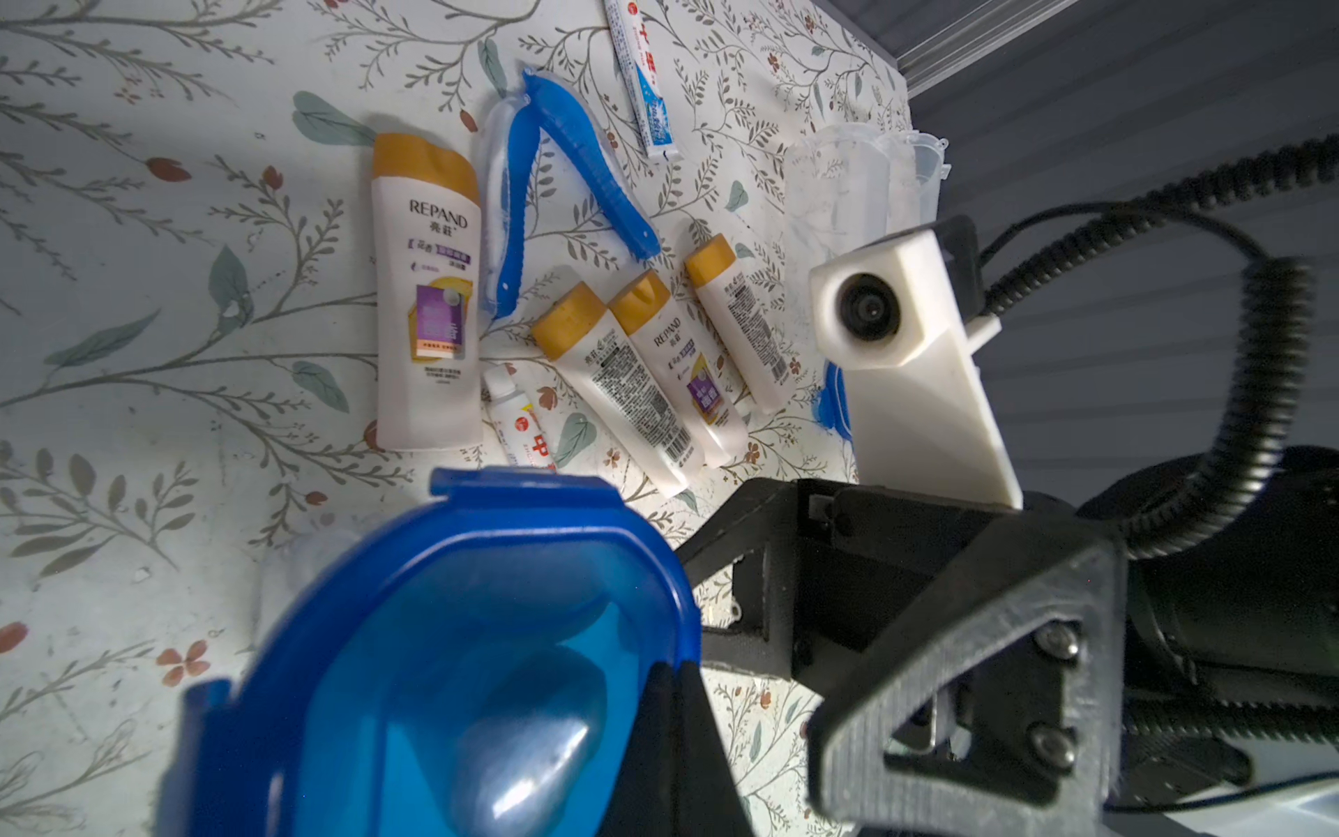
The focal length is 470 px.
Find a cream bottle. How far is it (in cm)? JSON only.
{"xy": [676, 347], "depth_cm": 27.0}
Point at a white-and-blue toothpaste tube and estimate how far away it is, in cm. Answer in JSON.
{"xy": [634, 62], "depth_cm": 28.1}
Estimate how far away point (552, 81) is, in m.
0.257
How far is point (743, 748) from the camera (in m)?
0.317
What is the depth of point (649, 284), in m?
0.263
